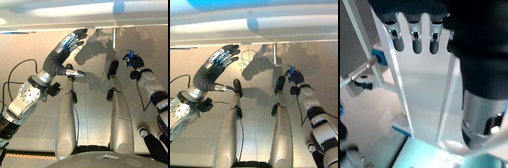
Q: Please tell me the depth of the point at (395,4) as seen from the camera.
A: approximately 7.1 cm
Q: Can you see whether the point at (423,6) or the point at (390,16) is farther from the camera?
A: the point at (390,16)
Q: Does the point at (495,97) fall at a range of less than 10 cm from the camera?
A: yes
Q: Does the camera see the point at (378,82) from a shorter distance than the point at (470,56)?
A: no
